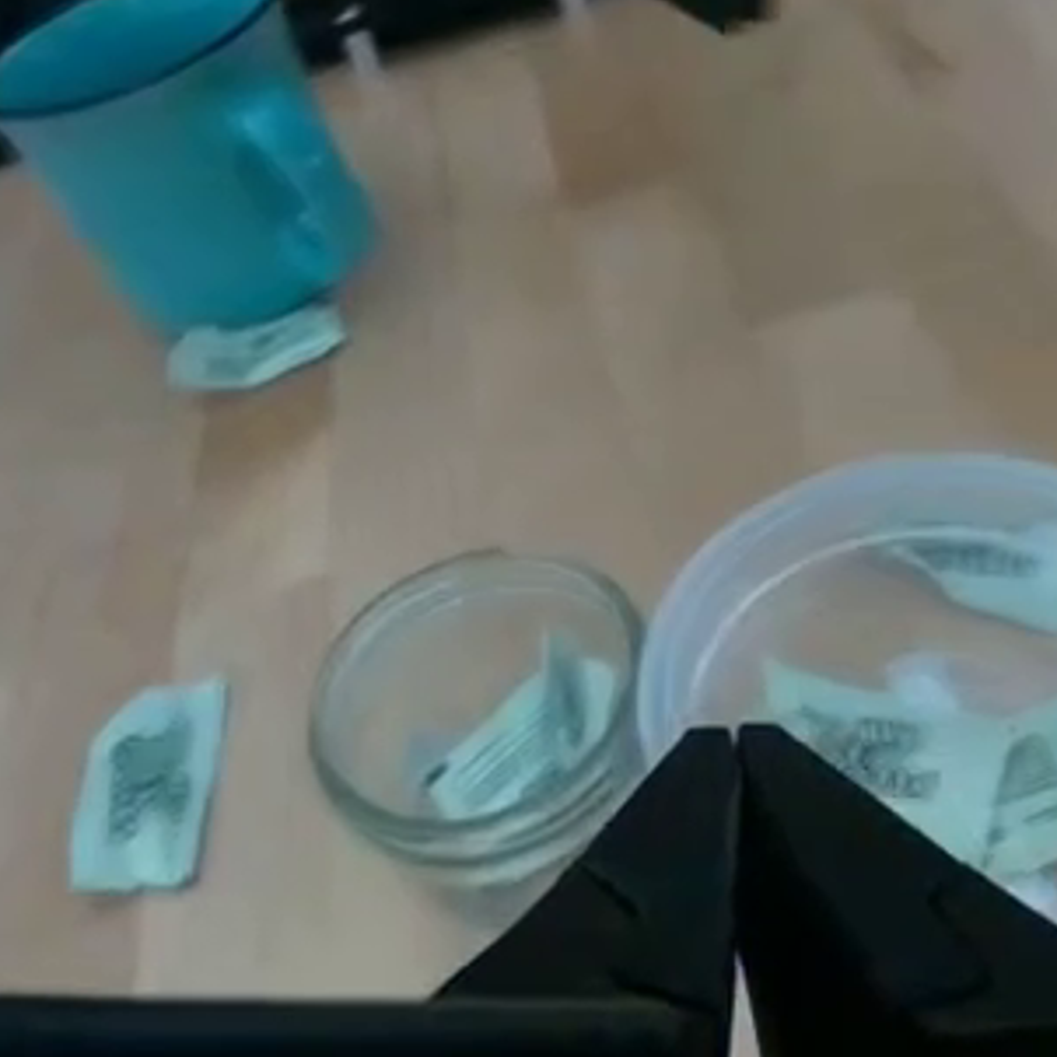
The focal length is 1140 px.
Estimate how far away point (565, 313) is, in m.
0.39
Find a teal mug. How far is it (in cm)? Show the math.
Position in the image: (187, 162)
Edge pixels: (63, 216), (310, 93)
Apparent span = √((310 − 63)² + (216 − 93)²) = 276 px
True span ≈ 9.6 cm
Distance from the camera = focal length × true span ÷ apparent span = 1140 × 9.6 ÷ 276 = 39.7 cm
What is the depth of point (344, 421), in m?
0.37
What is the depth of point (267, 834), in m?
0.27
